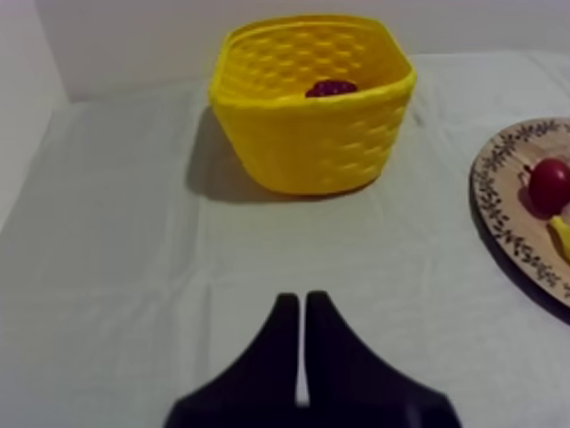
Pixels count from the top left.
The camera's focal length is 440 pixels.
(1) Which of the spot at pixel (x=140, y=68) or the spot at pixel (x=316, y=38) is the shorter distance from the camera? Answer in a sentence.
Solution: The spot at pixel (x=316, y=38) sits closer.
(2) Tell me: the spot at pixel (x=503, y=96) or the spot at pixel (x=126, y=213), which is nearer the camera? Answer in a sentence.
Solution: That's the spot at pixel (x=126, y=213).
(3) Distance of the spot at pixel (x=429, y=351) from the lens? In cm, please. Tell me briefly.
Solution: About 29.8 centimeters from the camera.
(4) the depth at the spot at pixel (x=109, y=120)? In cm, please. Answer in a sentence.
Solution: Its depth is about 60.8 centimeters.
